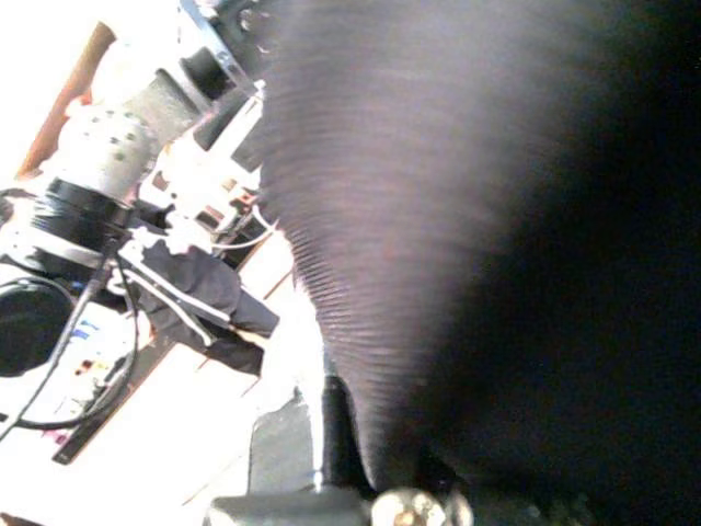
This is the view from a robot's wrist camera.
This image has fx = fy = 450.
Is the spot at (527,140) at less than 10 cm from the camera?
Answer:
yes
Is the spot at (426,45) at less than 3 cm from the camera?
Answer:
no
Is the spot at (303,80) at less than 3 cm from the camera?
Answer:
no
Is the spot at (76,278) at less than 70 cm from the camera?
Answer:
yes
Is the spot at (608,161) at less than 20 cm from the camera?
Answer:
yes
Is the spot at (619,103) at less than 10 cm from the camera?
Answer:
yes
